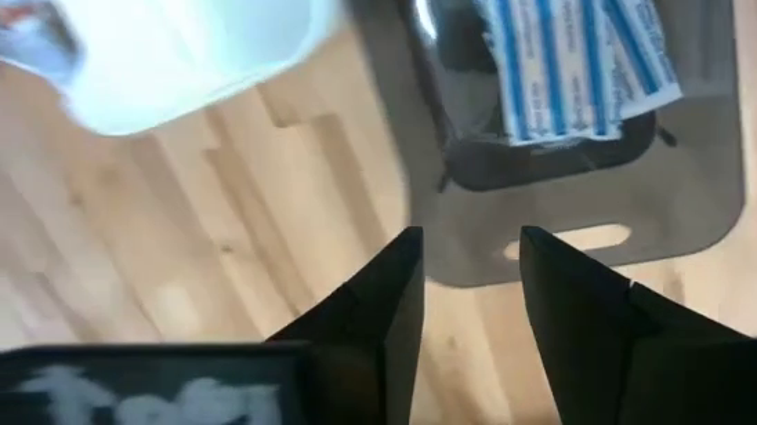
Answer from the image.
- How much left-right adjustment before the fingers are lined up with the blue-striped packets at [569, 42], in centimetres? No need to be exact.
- Compared with the fingertips, the blue-striped packets at [569, 42] sits off to the side by 5cm to the right.
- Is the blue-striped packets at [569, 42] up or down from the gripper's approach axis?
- In the end effector's frame, the vertical direction toward the blue-striped packets at [569, 42] is up.
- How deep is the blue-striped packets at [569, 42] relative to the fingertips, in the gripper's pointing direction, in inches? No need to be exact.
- In the pointing direction, the distance still to close between the jaws and the blue-striped packets at [569, 42] is 5in.
